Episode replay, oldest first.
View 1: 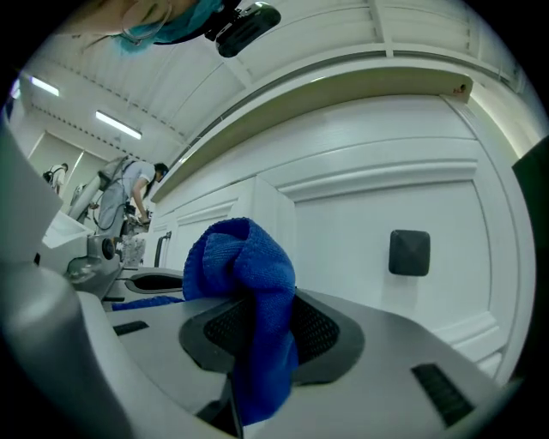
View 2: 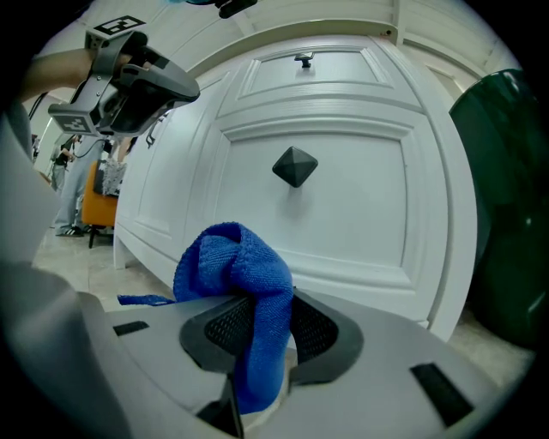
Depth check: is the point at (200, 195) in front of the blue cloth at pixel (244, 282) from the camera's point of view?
no

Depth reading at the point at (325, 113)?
0.106 m

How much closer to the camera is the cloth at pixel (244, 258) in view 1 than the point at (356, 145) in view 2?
0.022 m

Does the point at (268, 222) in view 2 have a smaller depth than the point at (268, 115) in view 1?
yes

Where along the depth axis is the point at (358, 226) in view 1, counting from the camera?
0.097 m

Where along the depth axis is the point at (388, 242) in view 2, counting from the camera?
0.087 m

